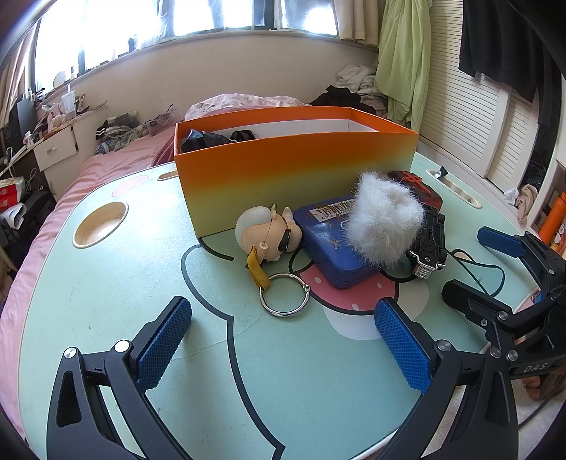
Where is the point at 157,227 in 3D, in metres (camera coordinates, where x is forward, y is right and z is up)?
(0.166, -0.107, 0.008)

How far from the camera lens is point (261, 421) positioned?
7.0cm

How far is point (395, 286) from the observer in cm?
12.5

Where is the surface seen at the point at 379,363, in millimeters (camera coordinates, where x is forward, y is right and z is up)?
(90, 50, -64)

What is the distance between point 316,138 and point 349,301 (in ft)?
0.352

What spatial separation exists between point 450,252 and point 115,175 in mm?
1016

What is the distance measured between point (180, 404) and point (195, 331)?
0.042m

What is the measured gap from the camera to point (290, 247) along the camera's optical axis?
133 millimetres

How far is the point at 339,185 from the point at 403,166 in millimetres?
94

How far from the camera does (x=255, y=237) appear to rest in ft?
0.402

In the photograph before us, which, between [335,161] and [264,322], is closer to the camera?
[264,322]

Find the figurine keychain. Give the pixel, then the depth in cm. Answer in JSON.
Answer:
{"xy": [269, 235], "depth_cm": 12.2}

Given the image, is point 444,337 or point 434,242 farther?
point 434,242

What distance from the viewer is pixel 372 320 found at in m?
0.109

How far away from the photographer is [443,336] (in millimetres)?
95

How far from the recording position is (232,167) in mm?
131

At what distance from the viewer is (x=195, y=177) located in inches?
4.91

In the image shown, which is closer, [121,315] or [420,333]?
[420,333]
